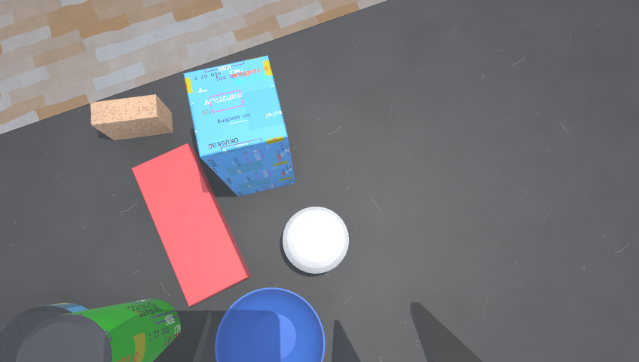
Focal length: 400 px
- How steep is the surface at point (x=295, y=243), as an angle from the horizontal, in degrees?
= 38
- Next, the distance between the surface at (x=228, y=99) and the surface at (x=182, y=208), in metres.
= 0.141
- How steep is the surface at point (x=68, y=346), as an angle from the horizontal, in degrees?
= 0
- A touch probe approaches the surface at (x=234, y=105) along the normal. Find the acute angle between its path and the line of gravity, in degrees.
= 0
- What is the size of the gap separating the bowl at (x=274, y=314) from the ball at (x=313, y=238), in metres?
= 0.019
